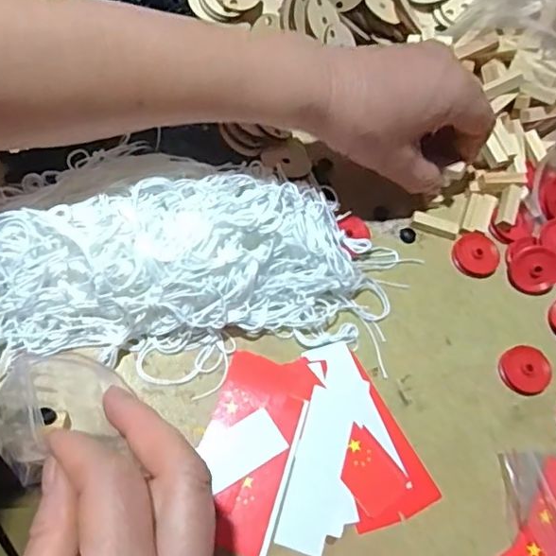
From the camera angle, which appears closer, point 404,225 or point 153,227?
point 153,227

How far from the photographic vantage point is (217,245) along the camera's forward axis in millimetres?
315

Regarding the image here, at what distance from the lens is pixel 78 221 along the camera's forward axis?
11.88 inches

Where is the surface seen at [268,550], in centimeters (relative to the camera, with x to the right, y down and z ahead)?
(-0.6, 14.5, 29.3)

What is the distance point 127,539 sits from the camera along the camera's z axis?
6.37 inches

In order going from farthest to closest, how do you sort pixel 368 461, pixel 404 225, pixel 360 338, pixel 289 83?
pixel 404 225, pixel 360 338, pixel 368 461, pixel 289 83

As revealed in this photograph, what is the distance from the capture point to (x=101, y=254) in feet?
0.981

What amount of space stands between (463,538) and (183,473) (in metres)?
0.200

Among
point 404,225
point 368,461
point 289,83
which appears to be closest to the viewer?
point 289,83

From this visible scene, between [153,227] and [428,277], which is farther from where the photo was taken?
[428,277]

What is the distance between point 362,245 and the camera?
37.4 cm

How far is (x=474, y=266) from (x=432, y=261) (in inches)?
1.03

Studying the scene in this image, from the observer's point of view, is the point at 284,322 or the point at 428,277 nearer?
the point at 284,322

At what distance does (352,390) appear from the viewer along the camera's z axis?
338mm

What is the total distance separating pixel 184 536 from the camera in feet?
0.580

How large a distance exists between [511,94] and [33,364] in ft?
1.179

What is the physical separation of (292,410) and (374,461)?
0.053 meters

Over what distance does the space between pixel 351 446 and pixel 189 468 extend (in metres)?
0.154

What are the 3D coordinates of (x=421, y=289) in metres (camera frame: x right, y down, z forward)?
(0.089, 0.009, 0.378)

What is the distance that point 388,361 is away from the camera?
35.4cm

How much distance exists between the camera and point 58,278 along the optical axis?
29.9cm

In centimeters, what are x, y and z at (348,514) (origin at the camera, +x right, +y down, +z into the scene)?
(3.7, 13.0, 30.9)

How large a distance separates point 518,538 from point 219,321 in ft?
0.659
